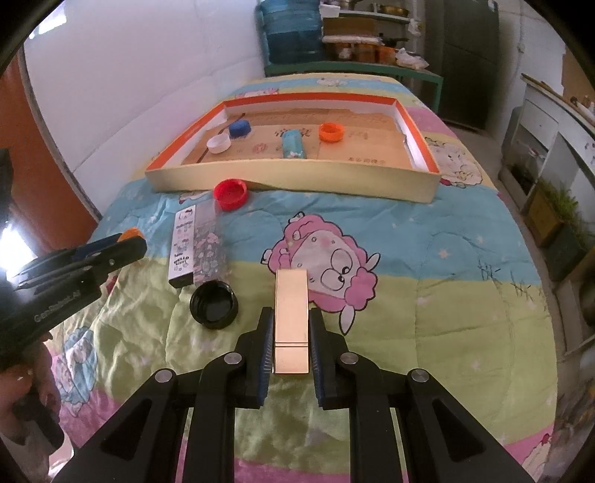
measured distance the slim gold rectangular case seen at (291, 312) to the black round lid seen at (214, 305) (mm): 53
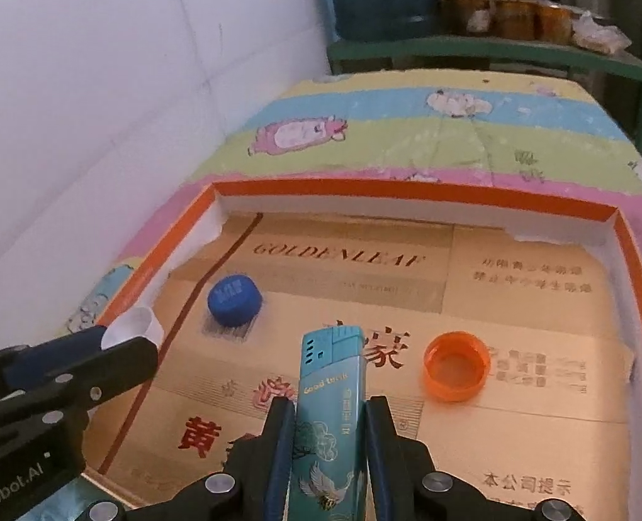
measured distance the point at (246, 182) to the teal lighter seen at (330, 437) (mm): 224
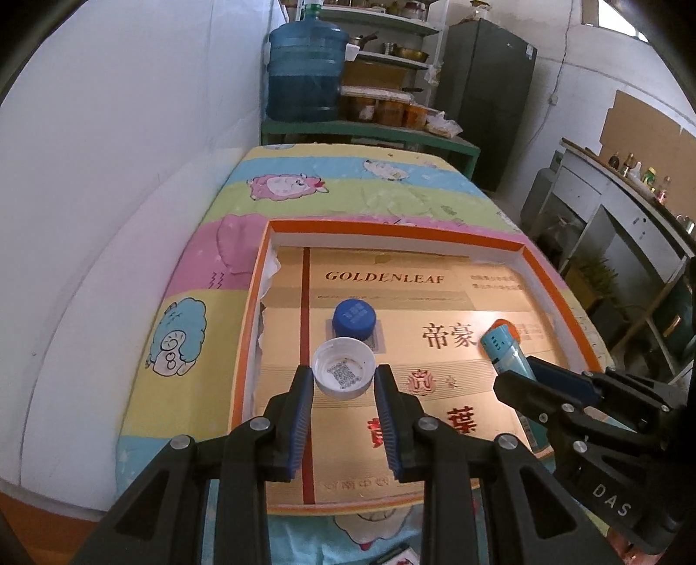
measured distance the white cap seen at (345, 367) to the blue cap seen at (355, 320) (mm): 58
